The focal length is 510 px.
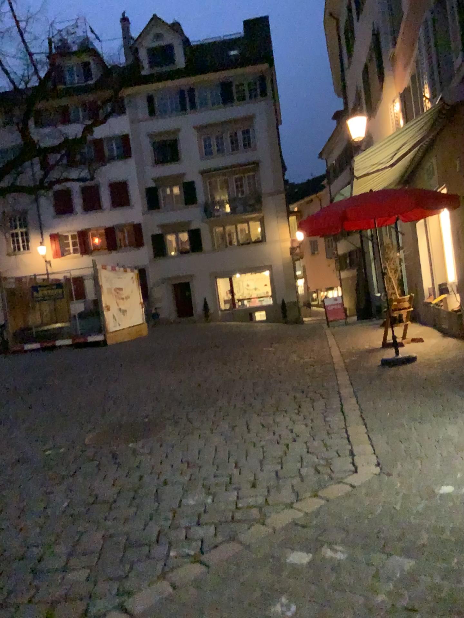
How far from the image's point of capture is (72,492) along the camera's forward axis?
342 cm

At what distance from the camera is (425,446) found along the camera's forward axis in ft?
10.9

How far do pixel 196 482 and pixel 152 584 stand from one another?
106cm

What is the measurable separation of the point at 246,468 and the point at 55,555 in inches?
51.4

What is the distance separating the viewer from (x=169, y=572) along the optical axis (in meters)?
2.35

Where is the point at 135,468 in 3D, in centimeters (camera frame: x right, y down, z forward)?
(-69, 121, 372)

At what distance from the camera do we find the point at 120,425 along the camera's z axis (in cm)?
488

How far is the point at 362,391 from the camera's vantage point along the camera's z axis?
191 inches

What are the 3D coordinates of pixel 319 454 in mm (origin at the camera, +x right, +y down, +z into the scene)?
(606, 1045, 3535)

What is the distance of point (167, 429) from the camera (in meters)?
4.60

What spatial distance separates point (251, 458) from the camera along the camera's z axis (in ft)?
11.9

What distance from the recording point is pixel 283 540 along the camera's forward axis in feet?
8.04

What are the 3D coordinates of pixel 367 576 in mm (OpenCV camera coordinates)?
(546, 1102, 2057)

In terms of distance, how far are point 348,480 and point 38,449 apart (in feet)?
8.92

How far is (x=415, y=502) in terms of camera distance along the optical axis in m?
2.61
